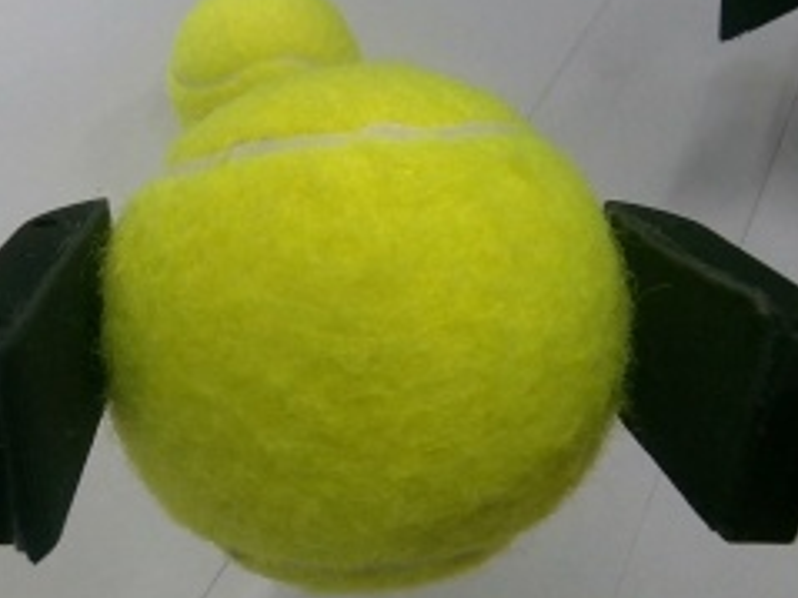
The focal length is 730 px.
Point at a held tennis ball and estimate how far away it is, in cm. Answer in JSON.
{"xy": [365, 322], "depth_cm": 7.7}
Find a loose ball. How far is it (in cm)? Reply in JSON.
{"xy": [265, 41], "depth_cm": 22.0}
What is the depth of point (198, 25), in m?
0.227
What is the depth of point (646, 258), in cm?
9.8
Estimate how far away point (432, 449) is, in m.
0.079
